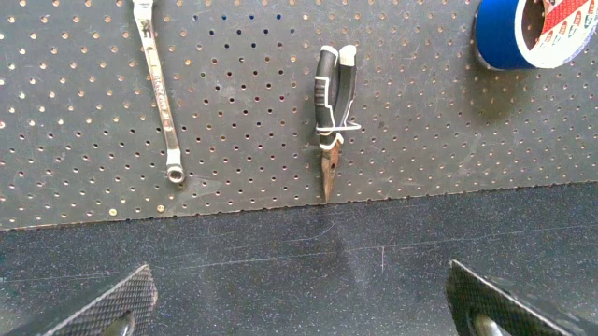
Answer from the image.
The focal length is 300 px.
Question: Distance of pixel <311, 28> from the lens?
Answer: 29.6 centimetres

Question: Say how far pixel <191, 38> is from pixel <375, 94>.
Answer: 19.6 centimetres

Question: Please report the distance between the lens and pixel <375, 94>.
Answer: 33.0 centimetres

